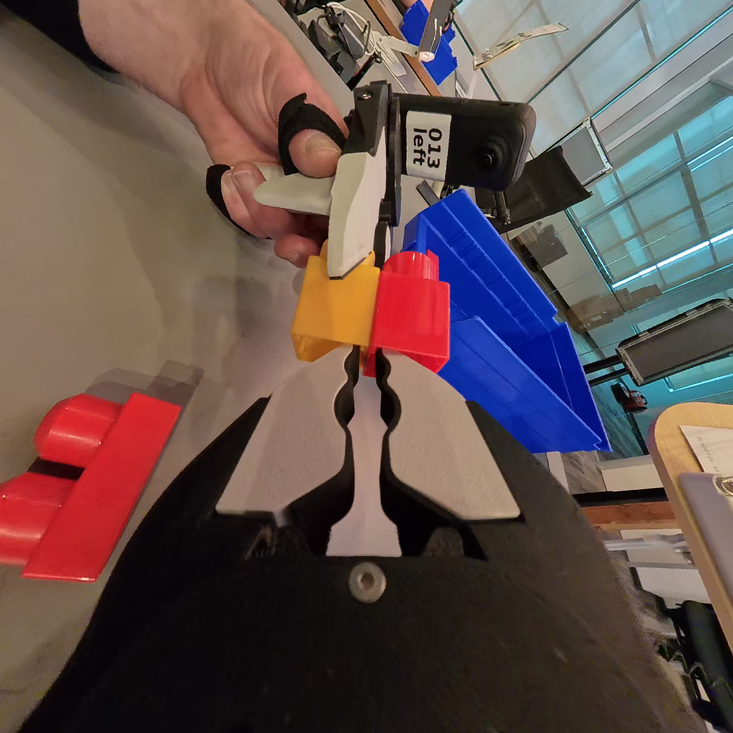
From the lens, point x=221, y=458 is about 3 in away.
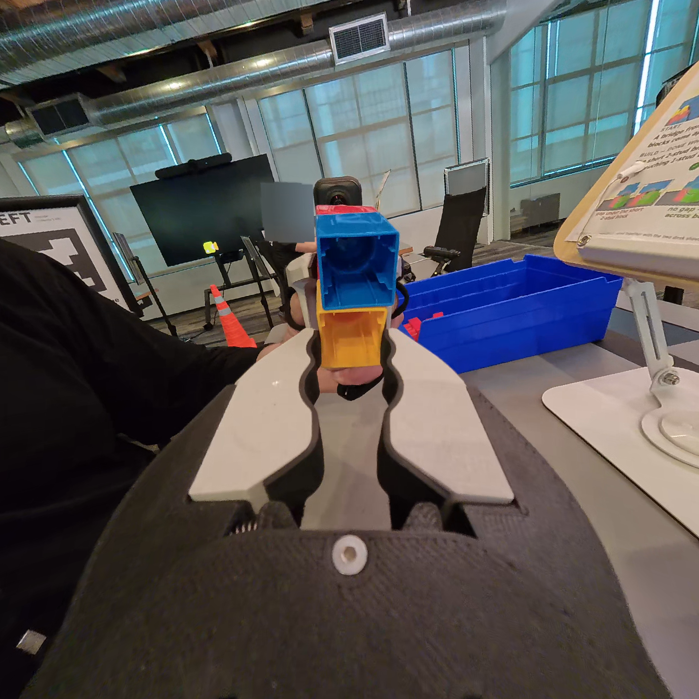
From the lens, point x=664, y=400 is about 12 in away.
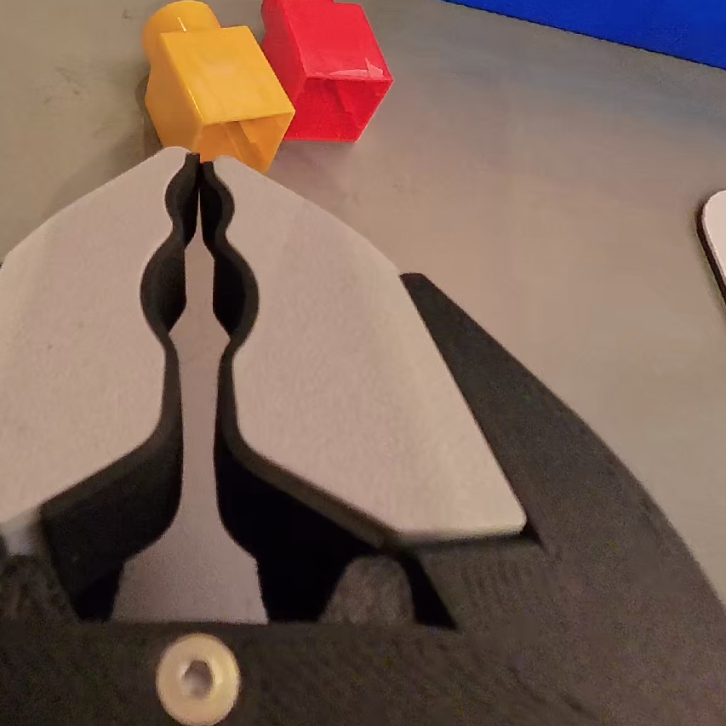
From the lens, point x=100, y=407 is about 3 in away.
